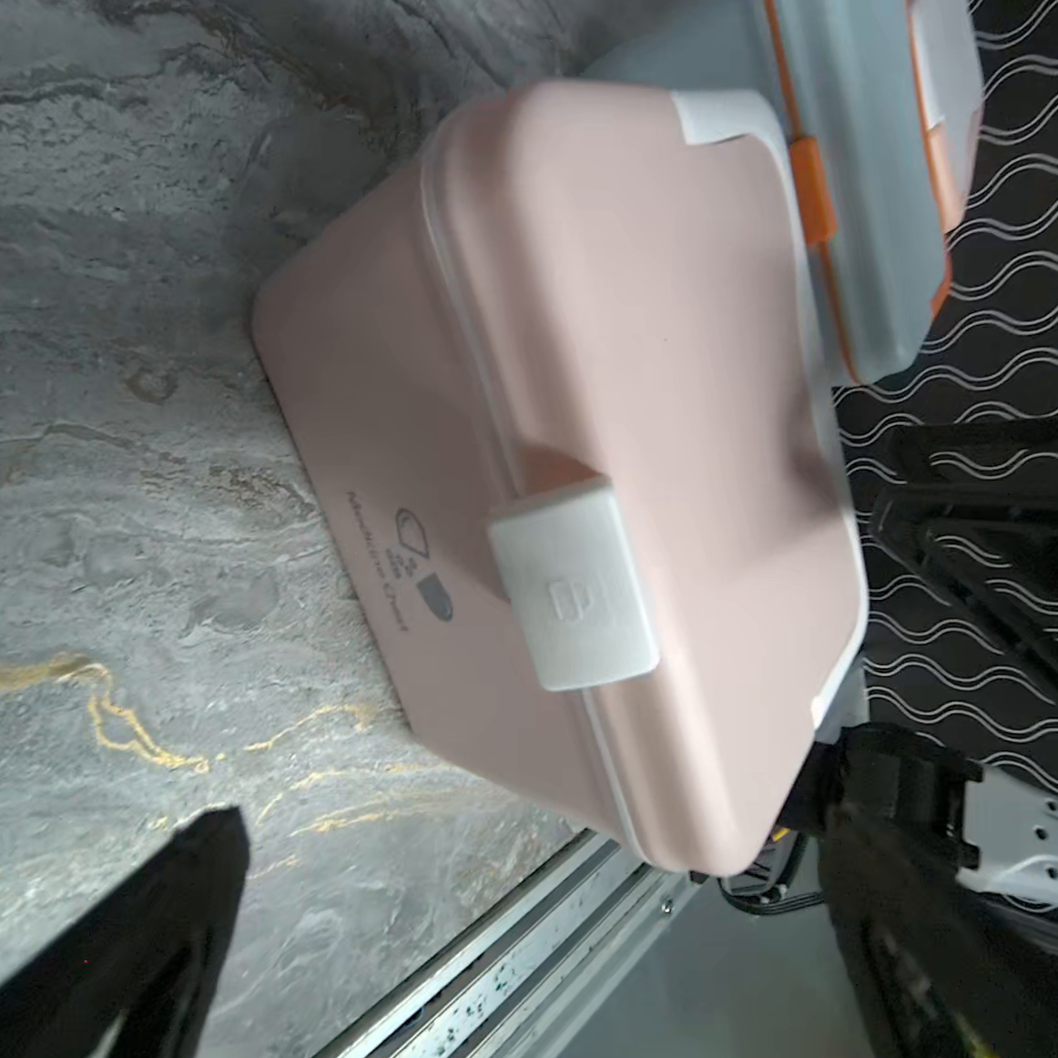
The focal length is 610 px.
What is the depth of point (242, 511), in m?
0.229
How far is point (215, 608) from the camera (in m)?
0.221
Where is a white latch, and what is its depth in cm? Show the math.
Pixel: (564, 556)
Edge pixels: (545, 492), (603, 684)
Size in the image = sqrt((603 - 545)^2 + (684 - 492)^2) = 201 px
Real size: about 4.9 cm
Distance = focal length * real size / size in the image = 610 * 4.9 / 201 = 14.9 cm
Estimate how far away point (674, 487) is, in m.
0.162
